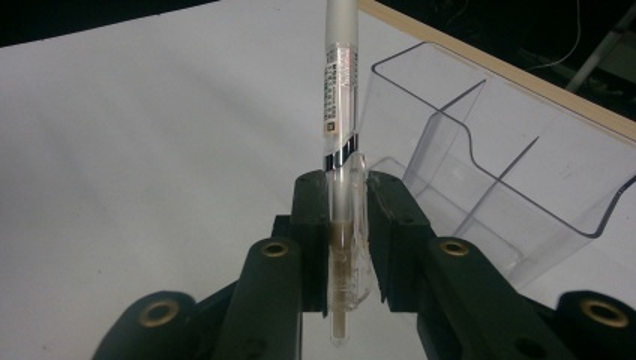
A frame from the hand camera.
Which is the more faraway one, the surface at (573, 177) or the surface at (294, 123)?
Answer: The surface at (294, 123).
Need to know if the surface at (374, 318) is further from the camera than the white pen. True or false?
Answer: True.
